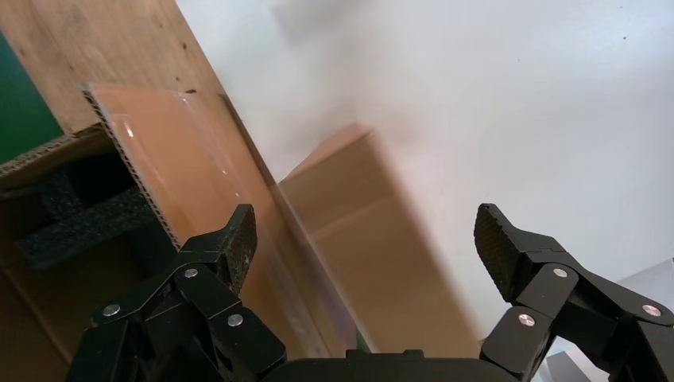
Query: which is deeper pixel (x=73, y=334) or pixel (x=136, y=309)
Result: pixel (x=73, y=334)
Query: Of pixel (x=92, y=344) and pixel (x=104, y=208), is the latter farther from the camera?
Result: yes
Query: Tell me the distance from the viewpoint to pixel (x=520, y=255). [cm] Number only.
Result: 11.7
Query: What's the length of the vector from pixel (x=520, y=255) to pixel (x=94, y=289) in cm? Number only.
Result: 53.2
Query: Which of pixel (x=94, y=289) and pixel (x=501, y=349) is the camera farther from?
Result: pixel (x=94, y=289)
